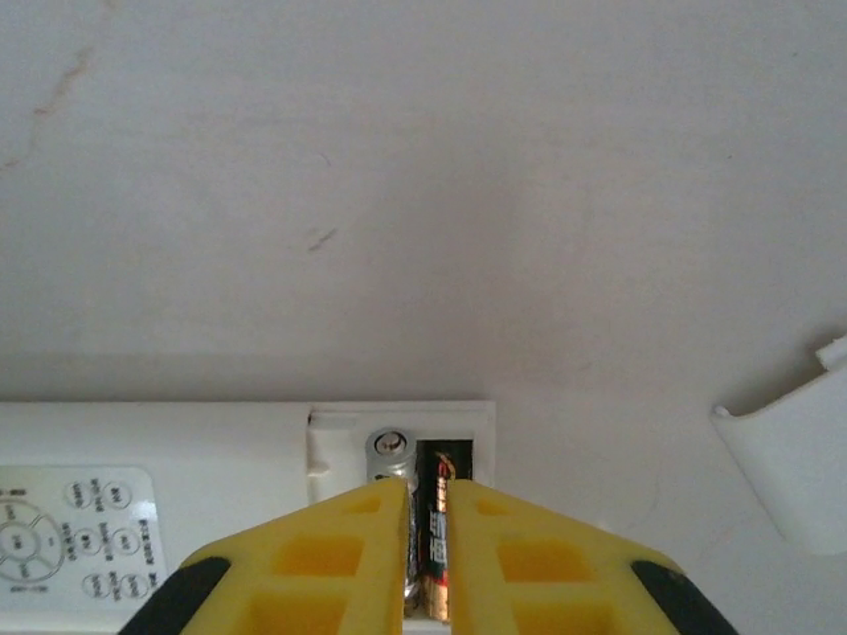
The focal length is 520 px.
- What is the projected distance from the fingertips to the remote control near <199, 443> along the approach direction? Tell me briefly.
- The gripper's remaining advance to be level with the remote control near <199, 443> is 0.5 in.
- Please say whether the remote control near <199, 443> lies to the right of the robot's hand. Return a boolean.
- false
